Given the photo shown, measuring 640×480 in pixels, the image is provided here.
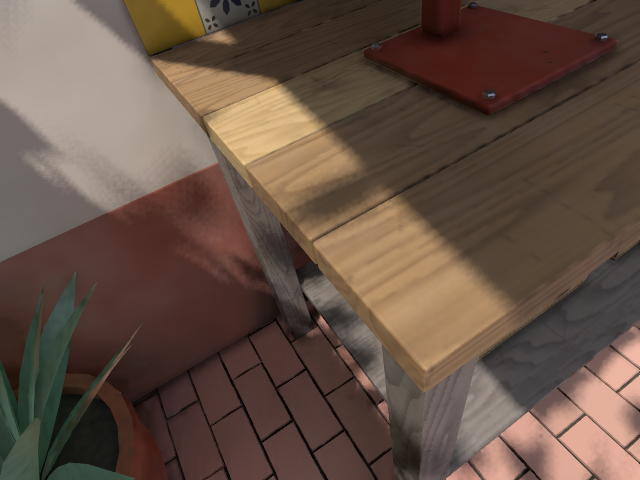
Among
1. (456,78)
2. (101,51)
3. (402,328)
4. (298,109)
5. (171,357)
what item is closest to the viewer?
(402,328)

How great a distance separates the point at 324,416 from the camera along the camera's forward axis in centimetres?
108.1

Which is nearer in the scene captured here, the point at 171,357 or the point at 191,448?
the point at 191,448

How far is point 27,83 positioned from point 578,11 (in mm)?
817

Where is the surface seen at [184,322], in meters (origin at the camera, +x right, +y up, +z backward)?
(-0.373, -0.227, -1.111)

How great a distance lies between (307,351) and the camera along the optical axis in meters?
1.220

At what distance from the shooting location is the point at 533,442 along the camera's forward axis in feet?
3.155

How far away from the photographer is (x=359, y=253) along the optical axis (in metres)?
0.314

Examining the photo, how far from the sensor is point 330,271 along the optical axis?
32.2cm

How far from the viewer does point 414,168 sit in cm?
37.4

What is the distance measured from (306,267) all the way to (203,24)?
66.1 cm

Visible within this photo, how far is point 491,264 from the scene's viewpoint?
0.942 ft

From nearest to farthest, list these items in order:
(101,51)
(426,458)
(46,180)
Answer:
(426,458), (101,51), (46,180)

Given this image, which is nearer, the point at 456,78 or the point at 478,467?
the point at 456,78

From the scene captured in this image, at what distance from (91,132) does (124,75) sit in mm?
119

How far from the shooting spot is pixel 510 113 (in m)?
0.410

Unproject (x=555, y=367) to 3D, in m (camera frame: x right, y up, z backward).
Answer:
(0.500, -0.271, -0.857)

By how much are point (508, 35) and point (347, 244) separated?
1.253ft

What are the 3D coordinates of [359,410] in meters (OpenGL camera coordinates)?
(0.105, -0.455, -1.077)

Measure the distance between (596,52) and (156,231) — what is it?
833mm

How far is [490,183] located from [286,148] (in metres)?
0.207

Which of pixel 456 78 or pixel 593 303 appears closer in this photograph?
pixel 456 78

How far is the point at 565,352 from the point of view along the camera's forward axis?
875 mm
